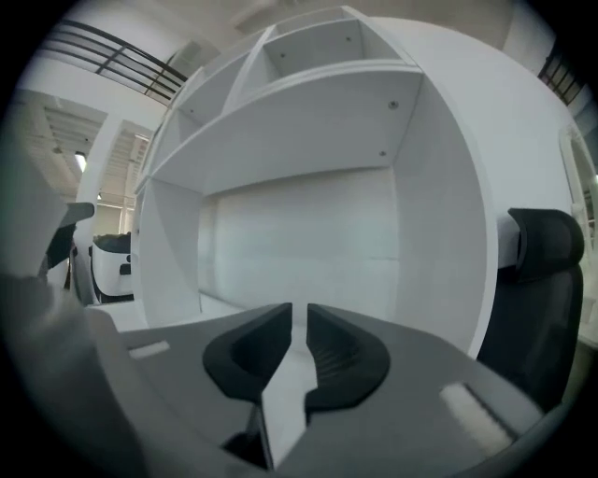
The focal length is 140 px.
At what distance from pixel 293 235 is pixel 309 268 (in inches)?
4.11

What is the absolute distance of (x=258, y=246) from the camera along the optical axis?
46.2cm

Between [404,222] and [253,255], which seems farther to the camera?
[253,255]

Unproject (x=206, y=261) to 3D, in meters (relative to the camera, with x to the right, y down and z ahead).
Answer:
(-0.442, 0.119, 0.588)

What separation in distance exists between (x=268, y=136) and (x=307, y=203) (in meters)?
0.207

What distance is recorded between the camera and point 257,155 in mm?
290

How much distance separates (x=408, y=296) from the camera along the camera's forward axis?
22.9cm

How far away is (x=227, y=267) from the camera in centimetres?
52.3

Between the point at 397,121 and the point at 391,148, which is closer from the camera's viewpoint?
the point at 397,121

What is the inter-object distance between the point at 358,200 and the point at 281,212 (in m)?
0.225

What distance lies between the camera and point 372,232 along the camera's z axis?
0.323m

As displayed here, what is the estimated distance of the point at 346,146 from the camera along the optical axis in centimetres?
25.1

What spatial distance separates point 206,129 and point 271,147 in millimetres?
132

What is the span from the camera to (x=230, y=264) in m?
0.516

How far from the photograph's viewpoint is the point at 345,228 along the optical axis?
1.153ft

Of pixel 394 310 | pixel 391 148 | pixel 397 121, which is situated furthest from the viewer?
pixel 394 310

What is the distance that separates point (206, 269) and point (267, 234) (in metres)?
0.405

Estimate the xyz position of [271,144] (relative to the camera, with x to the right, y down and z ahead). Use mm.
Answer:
(-60, -187, 253)

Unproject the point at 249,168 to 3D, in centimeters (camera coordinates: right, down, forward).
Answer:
(-13.7, -18.2, 34.5)

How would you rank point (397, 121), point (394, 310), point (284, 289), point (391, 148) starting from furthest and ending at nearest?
point (284, 289), point (394, 310), point (391, 148), point (397, 121)

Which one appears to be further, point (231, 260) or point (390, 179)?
point (231, 260)

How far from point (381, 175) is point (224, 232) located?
1.910 ft

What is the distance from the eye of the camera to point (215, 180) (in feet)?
1.318
